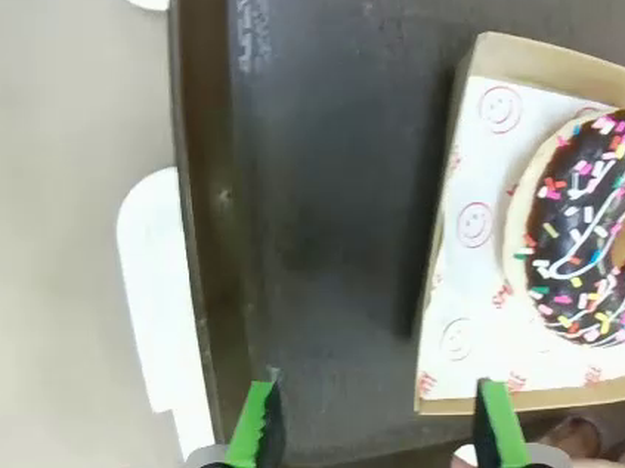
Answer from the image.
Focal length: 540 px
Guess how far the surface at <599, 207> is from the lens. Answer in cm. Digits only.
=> 17
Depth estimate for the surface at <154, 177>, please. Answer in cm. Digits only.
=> 34
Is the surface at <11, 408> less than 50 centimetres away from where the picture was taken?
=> Yes
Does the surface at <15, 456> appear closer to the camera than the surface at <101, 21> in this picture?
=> No
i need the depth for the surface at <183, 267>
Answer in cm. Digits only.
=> 38
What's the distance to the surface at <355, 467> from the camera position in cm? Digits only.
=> 22
